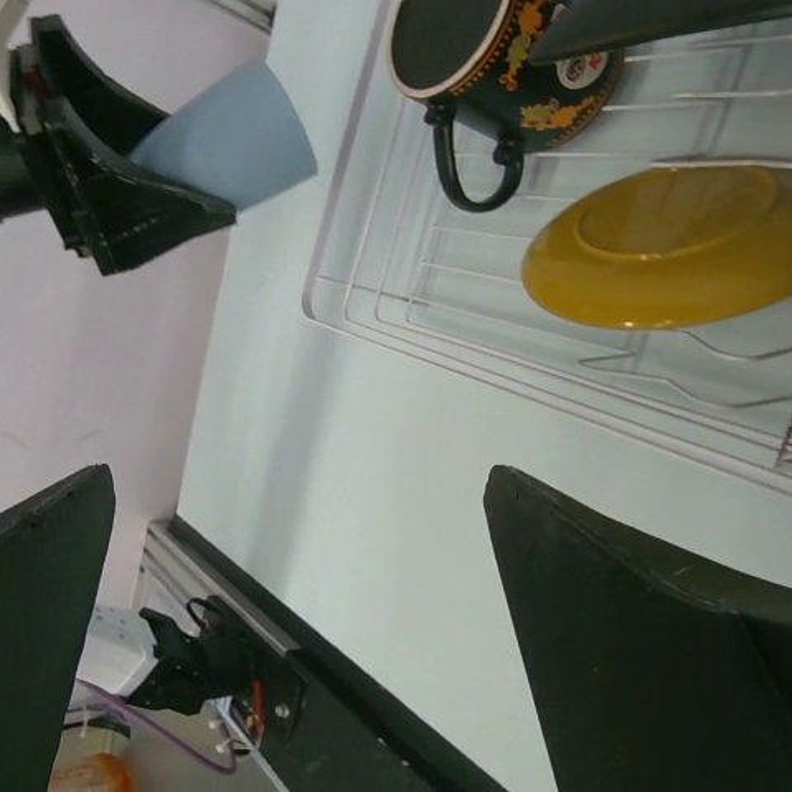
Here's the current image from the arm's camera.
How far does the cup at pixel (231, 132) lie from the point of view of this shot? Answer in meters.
approx. 0.369 meters
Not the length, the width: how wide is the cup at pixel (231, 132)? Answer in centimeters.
approx. 7.6 centimeters
